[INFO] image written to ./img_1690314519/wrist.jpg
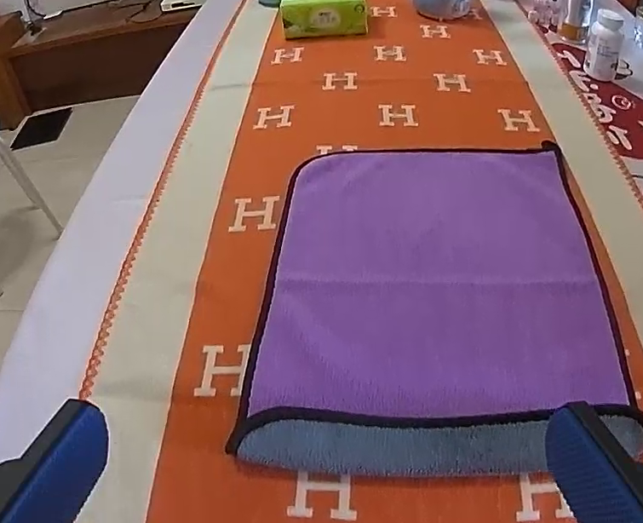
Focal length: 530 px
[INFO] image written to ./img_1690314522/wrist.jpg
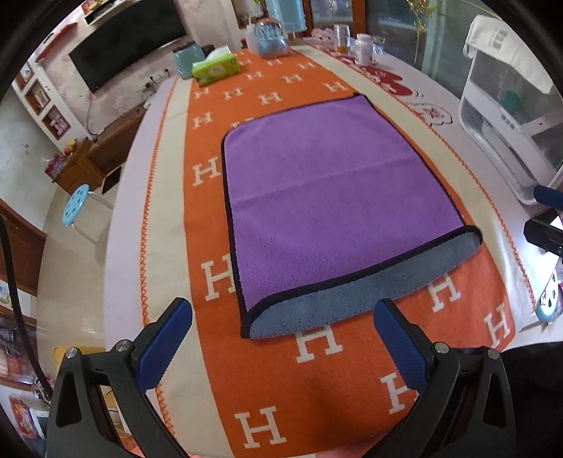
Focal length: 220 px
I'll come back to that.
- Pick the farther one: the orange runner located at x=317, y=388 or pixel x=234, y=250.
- Pixel x=234, y=250
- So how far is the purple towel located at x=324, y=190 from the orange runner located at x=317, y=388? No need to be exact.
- Approximately 22 centimeters
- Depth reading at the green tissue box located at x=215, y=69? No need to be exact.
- Approximately 46 centimeters
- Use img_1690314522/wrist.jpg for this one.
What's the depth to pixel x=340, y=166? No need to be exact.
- Approximately 27 centimeters
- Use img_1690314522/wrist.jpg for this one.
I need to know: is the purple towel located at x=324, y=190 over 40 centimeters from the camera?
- No
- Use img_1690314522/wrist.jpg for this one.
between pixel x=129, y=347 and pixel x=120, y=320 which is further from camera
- Pixel x=120, y=320
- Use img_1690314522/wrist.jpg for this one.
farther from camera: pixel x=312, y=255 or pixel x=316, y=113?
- Pixel x=316, y=113
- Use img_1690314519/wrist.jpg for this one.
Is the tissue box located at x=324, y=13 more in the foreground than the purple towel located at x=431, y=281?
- No
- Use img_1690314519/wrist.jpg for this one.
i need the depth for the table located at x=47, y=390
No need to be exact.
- Approximately 39 centimeters
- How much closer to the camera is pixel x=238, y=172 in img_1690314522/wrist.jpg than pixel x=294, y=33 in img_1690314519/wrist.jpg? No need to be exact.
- 48 centimeters
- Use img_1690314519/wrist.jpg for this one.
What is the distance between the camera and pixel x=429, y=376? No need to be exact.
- Approximately 37 centimeters
